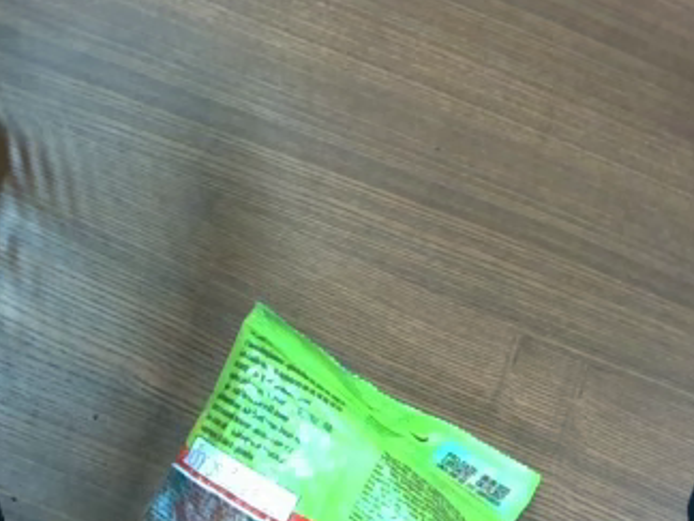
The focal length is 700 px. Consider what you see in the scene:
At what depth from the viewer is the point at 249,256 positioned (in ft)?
1.102

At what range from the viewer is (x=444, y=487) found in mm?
284

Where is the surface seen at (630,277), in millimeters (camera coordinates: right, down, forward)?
(148, 9, 362)

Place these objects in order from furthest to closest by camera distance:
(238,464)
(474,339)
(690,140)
(690,140) > (474,339) > (238,464)

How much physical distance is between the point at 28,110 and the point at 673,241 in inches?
13.41

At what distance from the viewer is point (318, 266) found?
34.0 cm

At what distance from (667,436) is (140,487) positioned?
0.249m

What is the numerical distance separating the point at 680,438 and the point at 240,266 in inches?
9.07

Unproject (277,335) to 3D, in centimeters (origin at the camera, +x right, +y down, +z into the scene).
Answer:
(-2.9, 3.2, 29.4)

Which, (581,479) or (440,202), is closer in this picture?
(581,479)

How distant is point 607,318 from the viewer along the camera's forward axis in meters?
0.354

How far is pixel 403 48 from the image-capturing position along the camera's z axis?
38.5cm

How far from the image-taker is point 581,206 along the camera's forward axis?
0.371 meters

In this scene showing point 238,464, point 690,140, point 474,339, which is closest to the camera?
point 238,464

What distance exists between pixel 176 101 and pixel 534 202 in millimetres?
193

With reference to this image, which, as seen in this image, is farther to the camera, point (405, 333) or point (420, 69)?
point (420, 69)

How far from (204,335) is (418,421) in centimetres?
10.6

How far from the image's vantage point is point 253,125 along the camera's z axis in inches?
14.07

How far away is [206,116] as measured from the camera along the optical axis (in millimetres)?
355

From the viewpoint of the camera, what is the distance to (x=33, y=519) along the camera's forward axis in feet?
0.944

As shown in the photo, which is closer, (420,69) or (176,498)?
(176,498)

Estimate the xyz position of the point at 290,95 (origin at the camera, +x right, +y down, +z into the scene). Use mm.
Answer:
(-30, -87, 366)
